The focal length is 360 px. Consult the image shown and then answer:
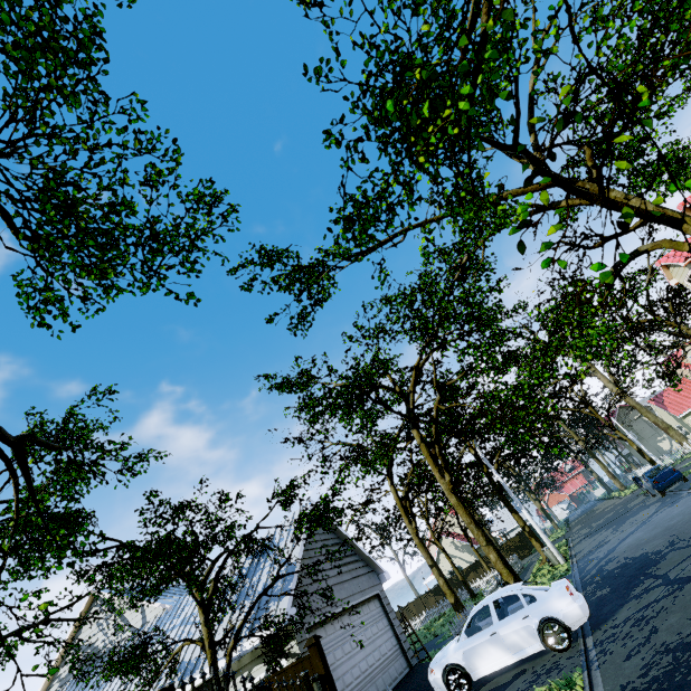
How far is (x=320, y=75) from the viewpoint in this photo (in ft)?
19.7

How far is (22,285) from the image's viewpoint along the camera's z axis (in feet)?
22.5

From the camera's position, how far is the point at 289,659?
31.0 ft

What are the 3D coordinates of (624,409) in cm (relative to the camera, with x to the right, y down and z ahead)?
(4733, 1090, 6061)

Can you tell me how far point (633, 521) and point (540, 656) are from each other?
15.6 meters

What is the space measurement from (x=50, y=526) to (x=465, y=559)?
49.4 meters

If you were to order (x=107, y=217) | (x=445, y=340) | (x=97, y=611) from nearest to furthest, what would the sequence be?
1. (x=107, y=217)
2. (x=445, y=340)
3. (x=97, y=611)

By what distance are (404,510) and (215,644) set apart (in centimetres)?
1611

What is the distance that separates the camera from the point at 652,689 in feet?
16.7

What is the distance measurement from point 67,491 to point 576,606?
12.6m

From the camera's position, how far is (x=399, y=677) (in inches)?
470

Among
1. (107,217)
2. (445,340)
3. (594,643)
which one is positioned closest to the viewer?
(107,217)

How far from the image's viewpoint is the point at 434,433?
15.0 m

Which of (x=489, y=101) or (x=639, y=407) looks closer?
(x=489, y=101)

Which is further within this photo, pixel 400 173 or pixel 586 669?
pixel 586 669

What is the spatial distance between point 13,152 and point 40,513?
6798 millimetres

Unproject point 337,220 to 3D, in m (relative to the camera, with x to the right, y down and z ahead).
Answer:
(-0.15, -2.31, 6.64)

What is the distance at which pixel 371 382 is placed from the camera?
53.8 feet

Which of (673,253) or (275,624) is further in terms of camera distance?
(673,253)

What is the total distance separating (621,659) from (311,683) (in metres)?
5.74

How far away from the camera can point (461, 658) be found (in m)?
9.09

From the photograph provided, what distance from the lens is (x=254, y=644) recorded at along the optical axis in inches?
376

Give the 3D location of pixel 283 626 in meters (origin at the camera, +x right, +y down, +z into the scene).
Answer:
(-1.64, 7.42, 9.40)
